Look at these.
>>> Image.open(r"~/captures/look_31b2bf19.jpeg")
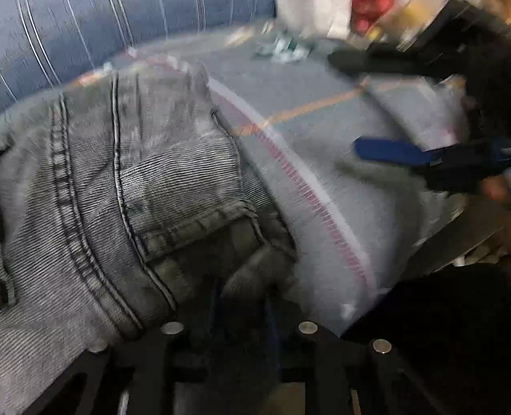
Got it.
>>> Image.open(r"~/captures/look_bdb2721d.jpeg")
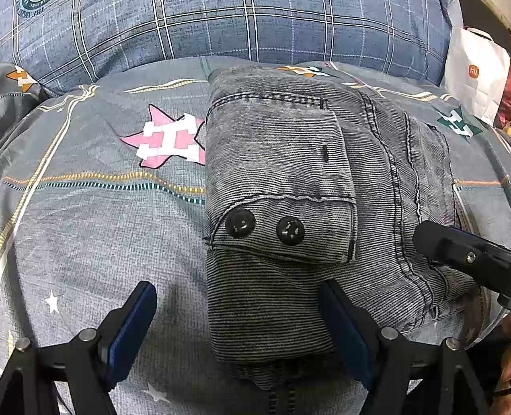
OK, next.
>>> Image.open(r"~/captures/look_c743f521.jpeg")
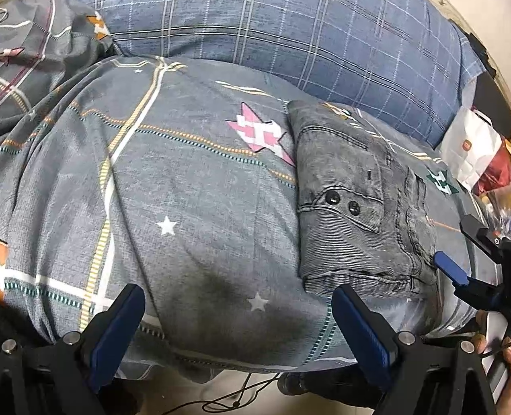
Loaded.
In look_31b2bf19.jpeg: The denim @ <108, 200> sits 0.11 meters from the camera.
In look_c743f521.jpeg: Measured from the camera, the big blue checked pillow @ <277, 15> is 0.40 meters away.
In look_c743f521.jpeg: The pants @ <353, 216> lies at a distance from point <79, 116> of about 0.31 meters.
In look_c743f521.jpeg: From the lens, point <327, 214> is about 0.20 meters away.
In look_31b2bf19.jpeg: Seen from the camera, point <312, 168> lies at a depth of 0.20 meters.
